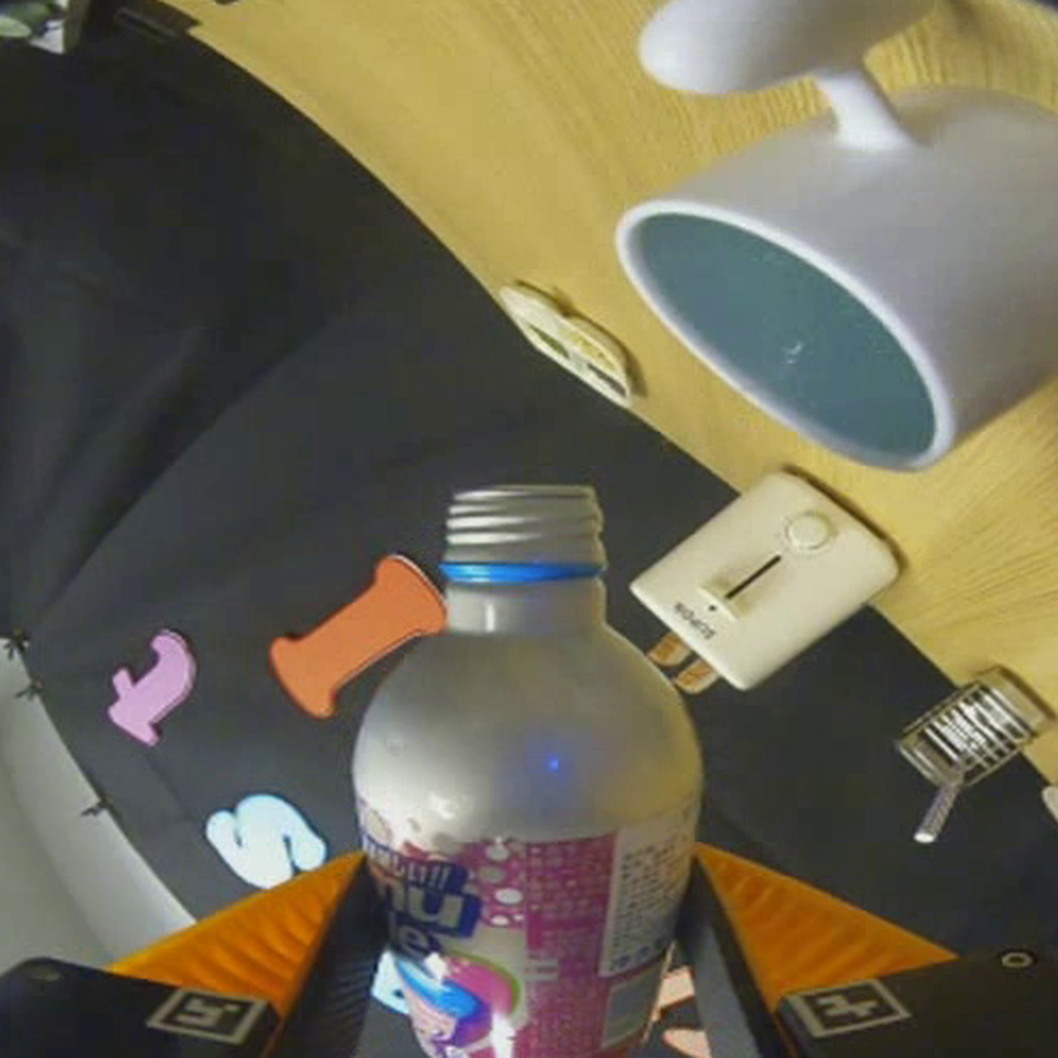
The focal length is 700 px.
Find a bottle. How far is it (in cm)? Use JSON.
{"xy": [522, 738], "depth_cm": 10.2}
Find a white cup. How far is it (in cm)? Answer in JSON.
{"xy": [903, 257], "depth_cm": 7.0}
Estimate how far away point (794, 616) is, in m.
0.411
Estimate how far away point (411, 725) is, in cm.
10.9
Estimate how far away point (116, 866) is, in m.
1.238
